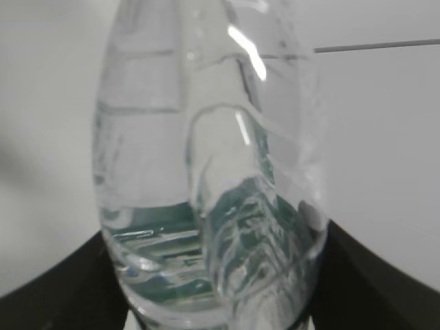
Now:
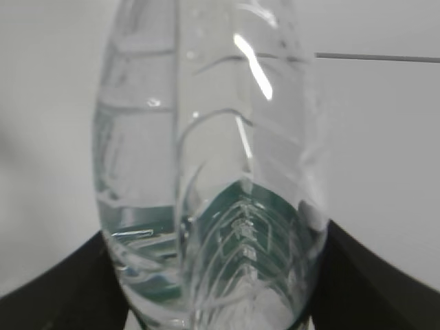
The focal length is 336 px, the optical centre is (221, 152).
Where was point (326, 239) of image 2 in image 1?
on the gripper
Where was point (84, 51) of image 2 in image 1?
[91, 71]
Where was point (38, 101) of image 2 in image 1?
[50, 123]
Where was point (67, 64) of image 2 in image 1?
[76, 85]
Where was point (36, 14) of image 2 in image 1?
[42, 41]
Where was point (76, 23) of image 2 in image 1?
[81, 45]
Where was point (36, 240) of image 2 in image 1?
[60, 257]
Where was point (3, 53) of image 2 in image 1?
[13, 81]
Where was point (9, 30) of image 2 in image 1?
[17, 59]
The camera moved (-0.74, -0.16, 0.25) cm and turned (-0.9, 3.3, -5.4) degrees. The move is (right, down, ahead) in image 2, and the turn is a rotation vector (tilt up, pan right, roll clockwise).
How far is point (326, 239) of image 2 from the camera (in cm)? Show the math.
Same point in image 1: it moves with the camera, so can't triangulate
Depth: about 9.5 cm
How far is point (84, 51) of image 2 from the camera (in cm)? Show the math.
Same point in image 1: (91, 71)
Lens distortion: small
Corrected for the turn = (91, 71) rotated by (0.9, -3.3, 5.4) degrees = (76, 50)
Shift in x = 76 - 84 = -8 px, too small to triangulate
Depth: about 27.2 cm
